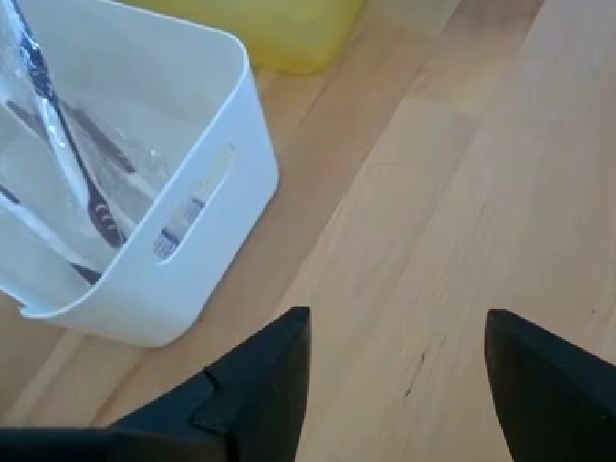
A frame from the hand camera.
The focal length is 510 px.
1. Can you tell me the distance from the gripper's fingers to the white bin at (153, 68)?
Around 0.219 m.
